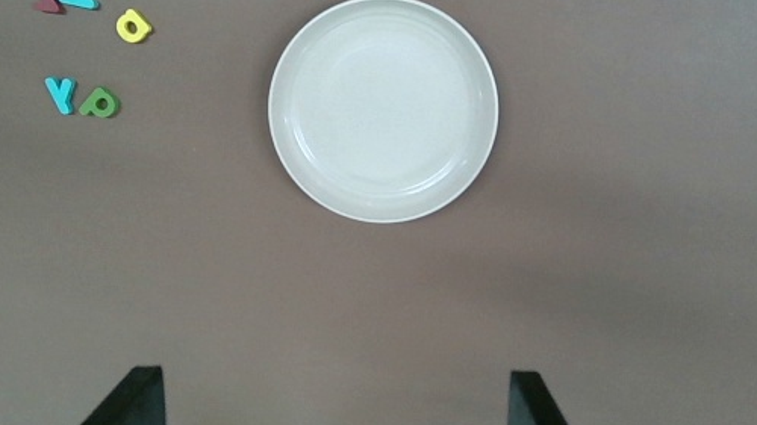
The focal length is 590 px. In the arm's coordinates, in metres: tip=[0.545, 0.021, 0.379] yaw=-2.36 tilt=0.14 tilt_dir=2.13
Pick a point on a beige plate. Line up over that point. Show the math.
Beige plate: at (385, 108)
Spot straight below the gripper: (377, 131)
Error right in the image ~ 0.007 m
Error up in the image ~ 0.021 m
Image right, in the arm's axes = (cos(yaw), sin(yaw)) = (cos(-2.36), sin(-2.36)) = (-0.710, -0.704)
Image up, in the arm's axes = (-sin(yaw), cos(yaw)) = (0.704, -0.710)
Move = error right * image right + error up * image up = 0.007 * (-0.710, -0.704) + 0.021 * (0.704, -0.710) = (0.010, -0.020) m
New position = tip + move = (0.545, 0.021) + (0.010, -0.020) = (0.555, 0.001) m
Distance to move = sqrt(0.010**2 + (-0.020)**2) = 0.022 m
Already lined up (within 0.02 m)? 0.022 >= 0.02, so no
